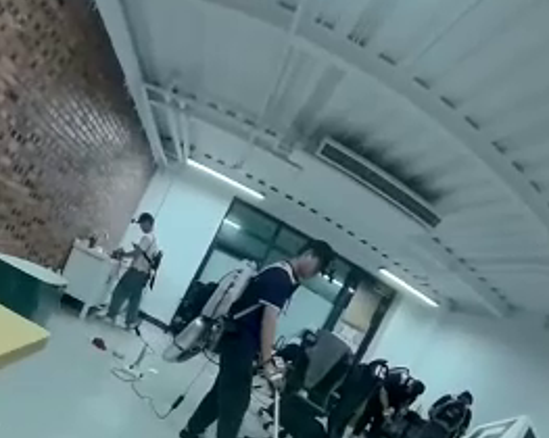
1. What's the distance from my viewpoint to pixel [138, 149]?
Roughly 161.7 in.
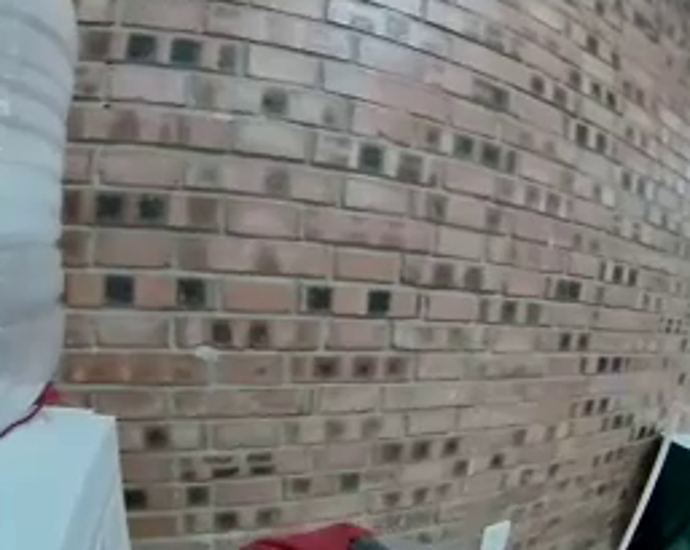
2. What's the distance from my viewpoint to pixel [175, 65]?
Roughly 22.2 in.
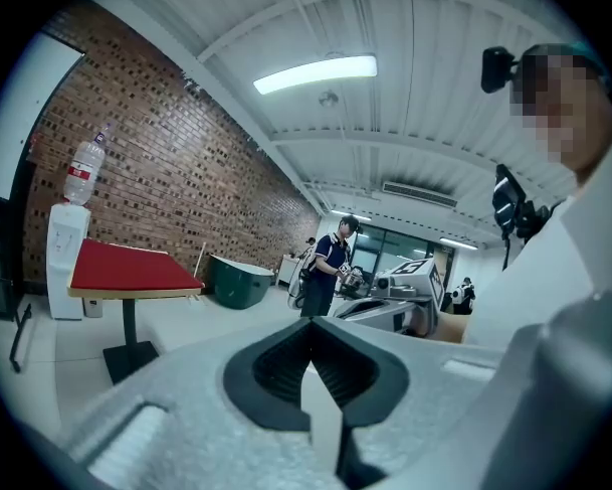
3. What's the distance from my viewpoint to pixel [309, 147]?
Roughly 100.6 in.
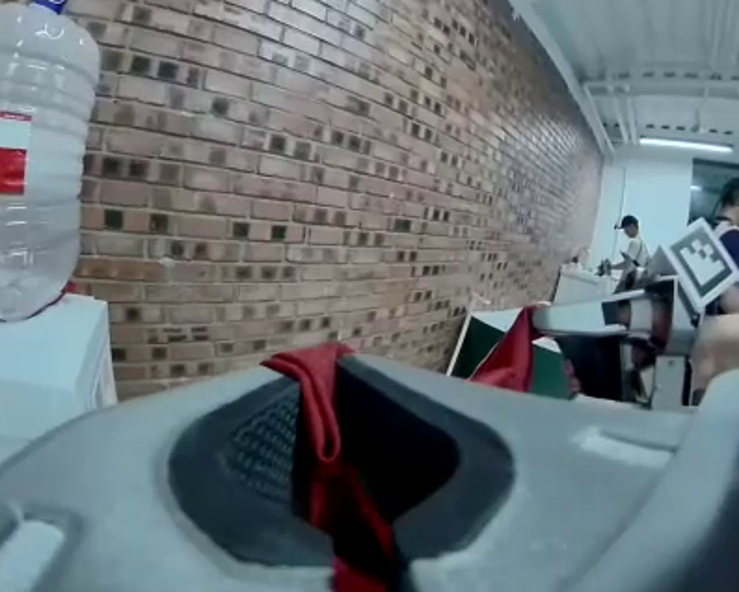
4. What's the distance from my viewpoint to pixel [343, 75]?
Roughly 26.0 in.
